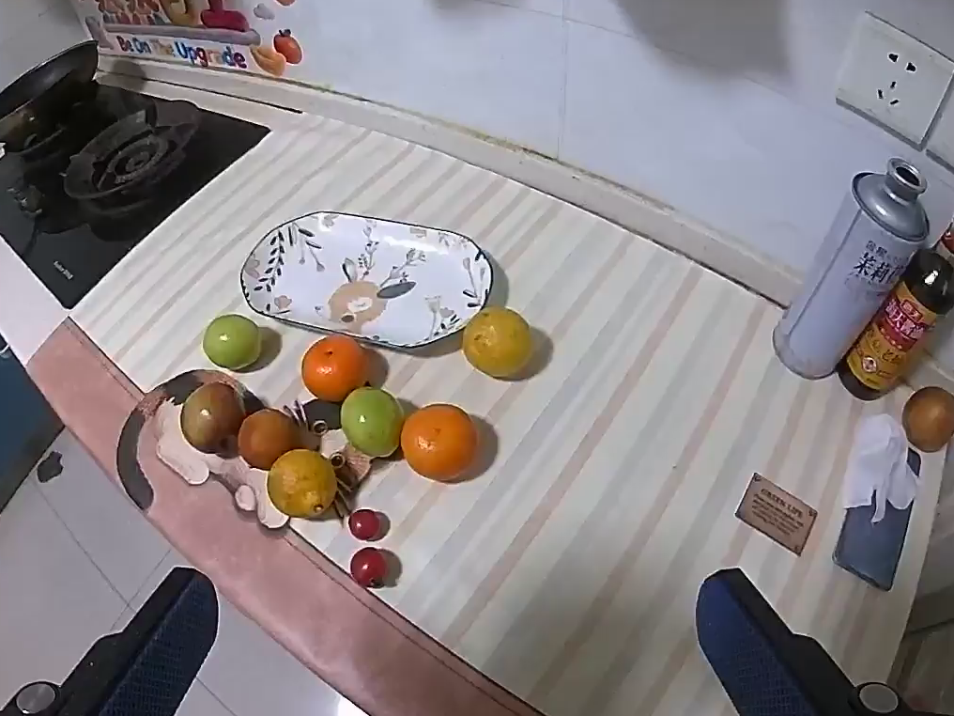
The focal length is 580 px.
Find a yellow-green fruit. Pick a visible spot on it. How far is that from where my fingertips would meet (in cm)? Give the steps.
Where the fingertips would meet: at (460, 567), depth ≈ 12.9 cm
Yellow-green fruit: at (301, 482), depth ≈ 45.6 cm
Forward = object depth - fingertip depth = 45.6 - 12.9 = 32.7 cm
Right of the fingertips ≈ -12.5 cm
Down from the fingertips ≈ 2.4 cm
Distance = sqrt(forward^2 + right^2 + down^2) = sqrt(32.7^2 + (-12.5)^2 + 2.4^2) = 35.1 cm
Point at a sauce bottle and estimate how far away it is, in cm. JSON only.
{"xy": [901, 324], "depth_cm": 40.7}
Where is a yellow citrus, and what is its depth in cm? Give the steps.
Pixel: (497, 342)
Opposite edges: (466, 326), (535, 360)
Apparent span = sqrt((535 - 466)^2 + (360 - 326)^2) = 77 px
Actual span ≈ 6.9 cm
Distance = focal length * actual span / apparent span = 580 * 6.9 / 77 = 52.0 cm
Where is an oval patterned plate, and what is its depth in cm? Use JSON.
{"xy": [367, 276], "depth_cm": 61.4}
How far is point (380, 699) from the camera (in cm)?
41.4
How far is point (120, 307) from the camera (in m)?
0.640
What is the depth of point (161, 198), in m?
0.734
